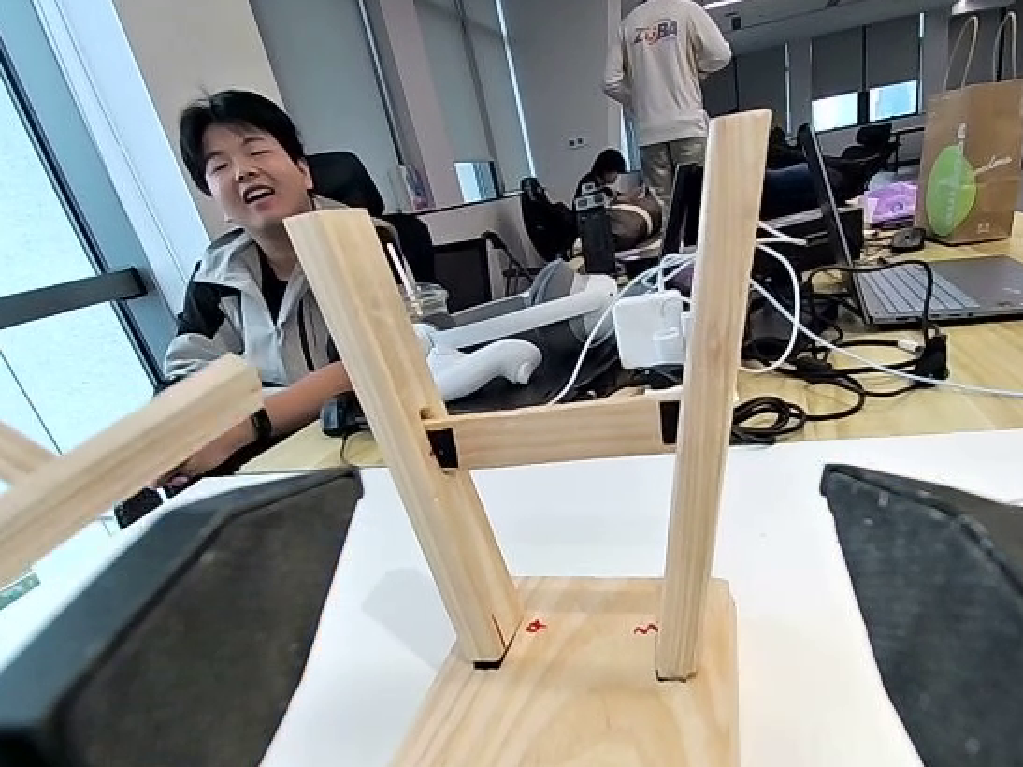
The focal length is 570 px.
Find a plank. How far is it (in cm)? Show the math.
Pixel: (567, 756)
Opposite edges: (417, 719), (735, 719)
Span in pixels = 735 − 417 = 318 px
True span ≈ 13.6 cm
Distance from the camera = focal length × true span ÷ span in pixels = 570 × 13.6 ÷ 318 = 24.4 cm
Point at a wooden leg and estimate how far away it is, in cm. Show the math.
Pixel: (335, 242)
Opposite edges: (323, 212), (504, 653)
Span in pixels = √((504 − 323)² + (653 − 212)²) = 477 px
True span ≈ 20.9 cm
Distance from the camera = focal length × true span ÷ span in pixels = 570 × 20.9 ÷ 477 = 25.0 cm
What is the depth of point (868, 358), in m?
0.630
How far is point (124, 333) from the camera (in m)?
1.469
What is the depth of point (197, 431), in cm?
21.4
